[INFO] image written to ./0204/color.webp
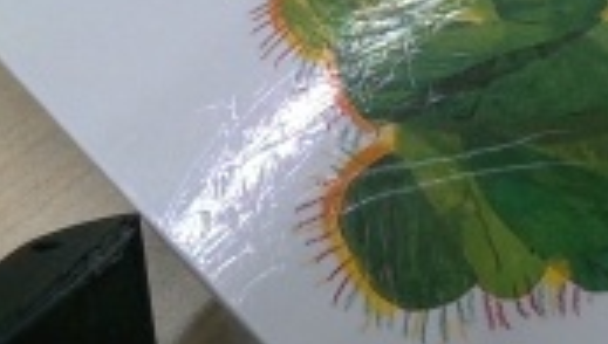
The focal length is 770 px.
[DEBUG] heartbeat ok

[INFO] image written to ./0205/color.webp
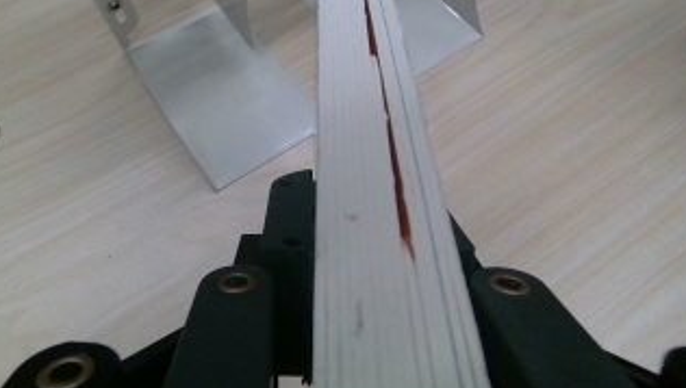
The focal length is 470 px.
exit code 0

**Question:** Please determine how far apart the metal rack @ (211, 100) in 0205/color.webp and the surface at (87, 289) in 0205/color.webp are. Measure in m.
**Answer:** Approx. 0.143 meters

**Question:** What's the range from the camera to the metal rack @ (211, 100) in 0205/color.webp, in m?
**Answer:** Approx. 0.315 meters

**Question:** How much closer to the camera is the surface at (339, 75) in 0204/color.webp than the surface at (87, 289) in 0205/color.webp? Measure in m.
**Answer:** 0.164 meters

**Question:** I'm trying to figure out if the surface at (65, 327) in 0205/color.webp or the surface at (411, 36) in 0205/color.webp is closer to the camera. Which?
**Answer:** The surface at (65, 327) in 0205/color.webp

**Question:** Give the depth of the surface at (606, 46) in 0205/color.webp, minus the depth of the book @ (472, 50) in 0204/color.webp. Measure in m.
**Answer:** 0.258 meters

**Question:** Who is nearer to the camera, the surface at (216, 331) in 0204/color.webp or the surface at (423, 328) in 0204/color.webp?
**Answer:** The surface at (423, 328) in 0204/color.webp

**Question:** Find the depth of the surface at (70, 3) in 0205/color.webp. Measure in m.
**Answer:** Approx. 0.351 meters

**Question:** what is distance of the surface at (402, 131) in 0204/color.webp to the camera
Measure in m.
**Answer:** Approx. 0.085 meters

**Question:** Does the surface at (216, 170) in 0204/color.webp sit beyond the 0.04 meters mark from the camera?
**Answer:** Yep

